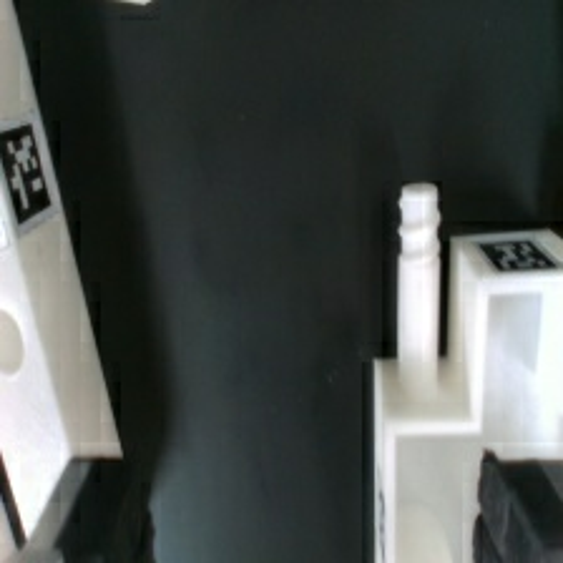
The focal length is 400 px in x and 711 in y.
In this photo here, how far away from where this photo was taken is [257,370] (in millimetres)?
183

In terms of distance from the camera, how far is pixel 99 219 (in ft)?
0.576

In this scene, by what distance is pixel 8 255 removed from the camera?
0.490 feet

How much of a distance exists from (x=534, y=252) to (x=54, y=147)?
0.195 metres

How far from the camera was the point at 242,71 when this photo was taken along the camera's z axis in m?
0.160

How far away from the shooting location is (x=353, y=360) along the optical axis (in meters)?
0.178

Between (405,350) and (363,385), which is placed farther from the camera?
(363,385)

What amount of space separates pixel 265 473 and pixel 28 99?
0.138 metres

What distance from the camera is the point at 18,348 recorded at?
15.6 centimetres

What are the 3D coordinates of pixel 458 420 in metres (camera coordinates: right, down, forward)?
(0.064, 0.030, 0.147)

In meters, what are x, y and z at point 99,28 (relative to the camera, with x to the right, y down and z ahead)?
(-0.075, -0.056, 0.161)

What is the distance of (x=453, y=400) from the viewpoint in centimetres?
15.3

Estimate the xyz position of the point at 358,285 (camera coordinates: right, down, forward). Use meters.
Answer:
(0.032, 0.002, 0.172)

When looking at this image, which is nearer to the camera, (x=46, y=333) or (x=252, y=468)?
(x=46, y=333)

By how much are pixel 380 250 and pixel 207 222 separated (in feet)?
0.245

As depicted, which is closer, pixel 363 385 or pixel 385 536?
pixel 385 536

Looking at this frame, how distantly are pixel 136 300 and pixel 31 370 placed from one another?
43 millimetres

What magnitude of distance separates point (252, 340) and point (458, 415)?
8.7 cm

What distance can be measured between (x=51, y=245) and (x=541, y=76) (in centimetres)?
19.9

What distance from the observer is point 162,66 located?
162 millimetres

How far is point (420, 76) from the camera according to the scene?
0.509ft
